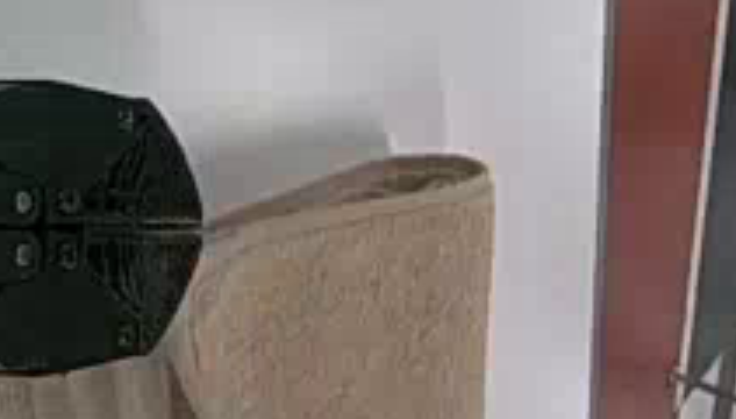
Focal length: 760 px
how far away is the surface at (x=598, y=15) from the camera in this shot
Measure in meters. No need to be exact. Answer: 0.45 m.
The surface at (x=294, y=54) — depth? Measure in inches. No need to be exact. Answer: 12 in.
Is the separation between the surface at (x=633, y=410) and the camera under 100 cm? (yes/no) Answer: No.
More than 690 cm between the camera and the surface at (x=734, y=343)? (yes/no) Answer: No.
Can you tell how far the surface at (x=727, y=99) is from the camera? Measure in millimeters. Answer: 3044 mm.
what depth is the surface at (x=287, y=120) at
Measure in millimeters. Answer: 318 mm.
